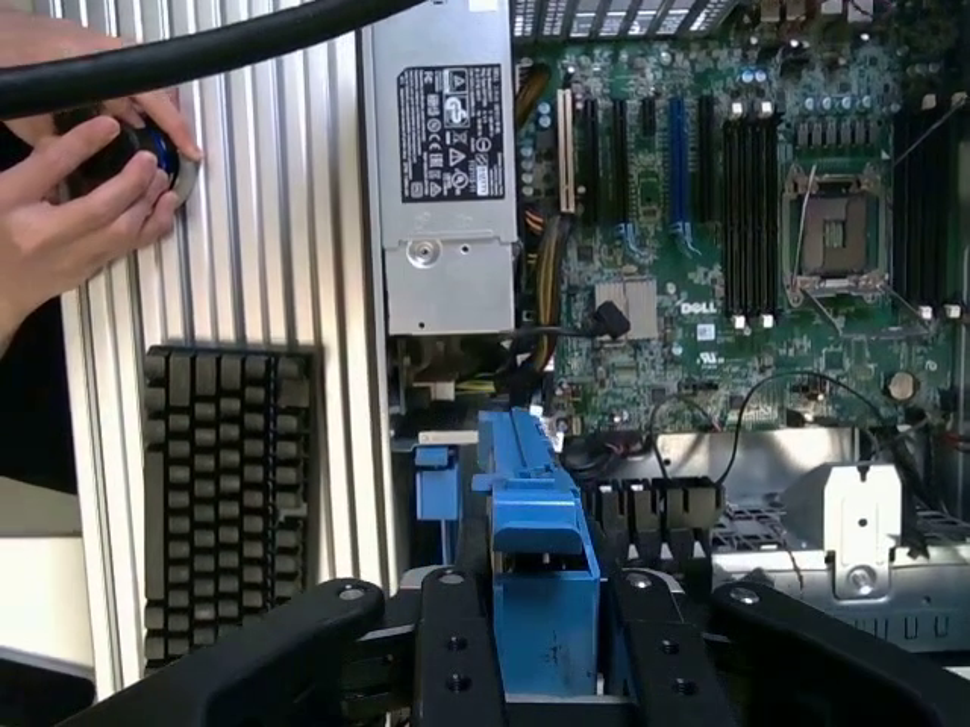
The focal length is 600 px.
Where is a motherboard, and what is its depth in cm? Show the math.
Position in the image: (755, 180)
Edges: (738, 34), (751, 425)
Size in the image = sqrt((751 - 738)^2 + (425 - 34)^2) = 391 px
Real size ≈ 28.7 cm
Distance from the camera = focal length * real size / size in the image = 600 * 28.7 / 391 = 44.0 cm
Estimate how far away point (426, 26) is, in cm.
28.5
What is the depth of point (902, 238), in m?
0.434
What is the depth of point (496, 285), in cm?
29.6
